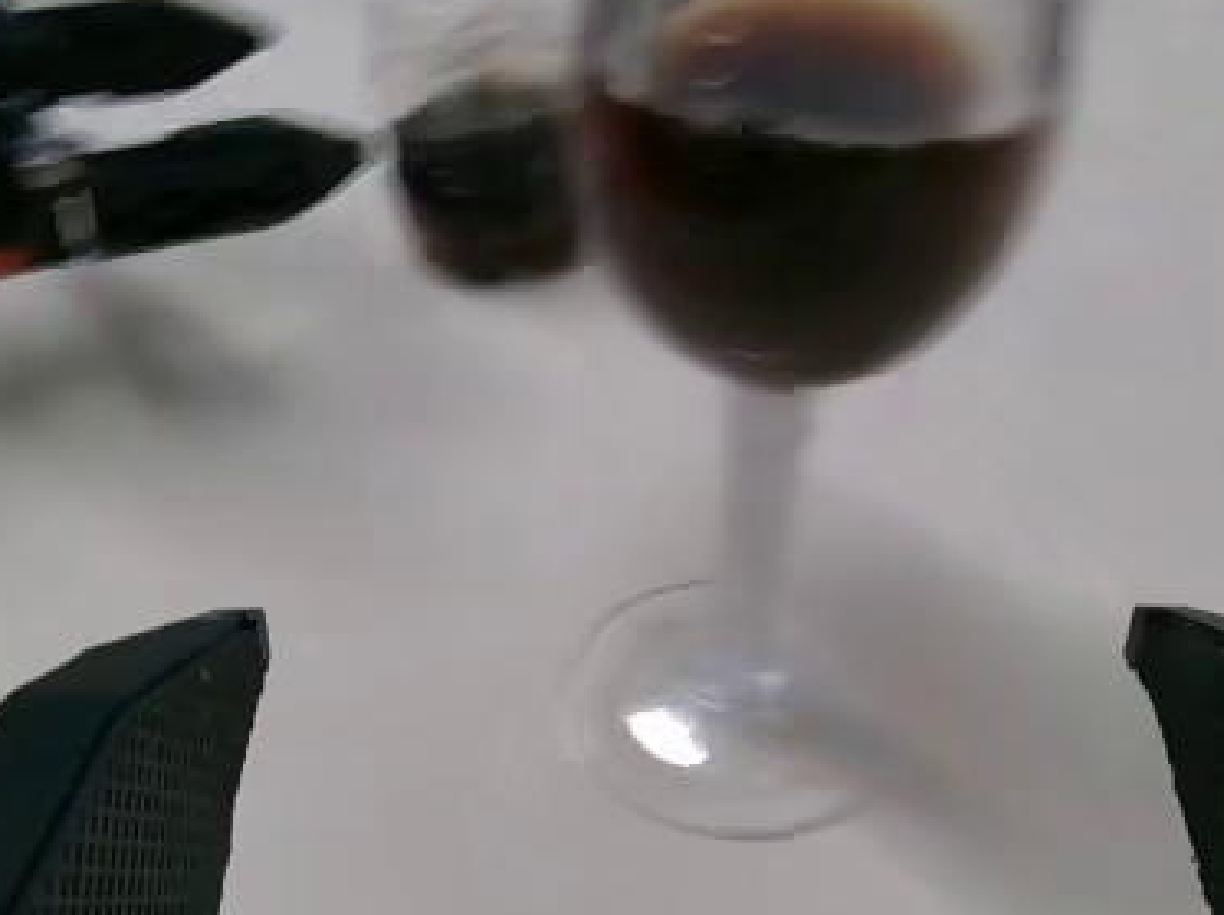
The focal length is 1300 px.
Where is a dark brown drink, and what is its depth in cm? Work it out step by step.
Pixel: (805, 201)
Edge pixels: (671, 26), (938, 324)
Size in pixels = sqrt((938 - 671)**2 + (324 - 26)**2) = 400 px
Physical size ~ 5.5 cm
Depth = focal length * physical size / size in pixels = 1300 * 5.5 / 400 = 17.9 cm
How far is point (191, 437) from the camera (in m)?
0.329
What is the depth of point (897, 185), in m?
0.161
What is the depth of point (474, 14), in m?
0.347
